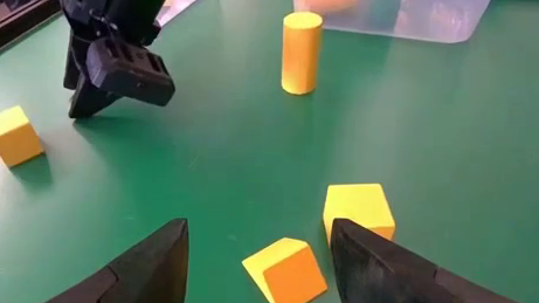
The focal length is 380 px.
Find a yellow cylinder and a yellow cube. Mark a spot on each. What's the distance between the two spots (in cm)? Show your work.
Yellow cylinder: at (301, 53), depth ≈ 30.3 cm
Yellow cube: at (359, 208), depth ≈ 20.1 cm
Difference in the image plane ≈ 11.6 cm
Depth difference = 30.3 - 20.1 = 10.2 cm
Total distance = √(difference in the image plane² + depth difference²) = √(11.6² + 10.2²) = 15.4 cm
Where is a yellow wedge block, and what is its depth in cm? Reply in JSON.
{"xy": [284, 274], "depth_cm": 19.3}
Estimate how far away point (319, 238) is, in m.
0.227
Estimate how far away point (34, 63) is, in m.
0.408
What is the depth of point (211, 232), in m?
0.237
